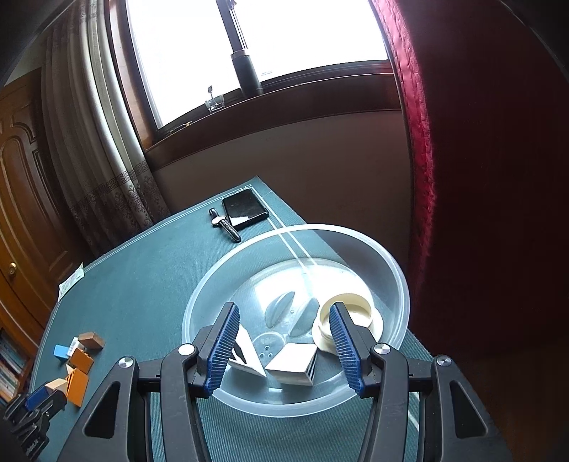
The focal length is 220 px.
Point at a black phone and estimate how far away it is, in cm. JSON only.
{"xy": [244, 207], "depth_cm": 43.9}
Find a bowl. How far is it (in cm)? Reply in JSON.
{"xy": [289, 270], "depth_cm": 27.9}
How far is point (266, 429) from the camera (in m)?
0.135
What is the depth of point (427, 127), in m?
0.276
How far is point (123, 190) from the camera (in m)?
0.761
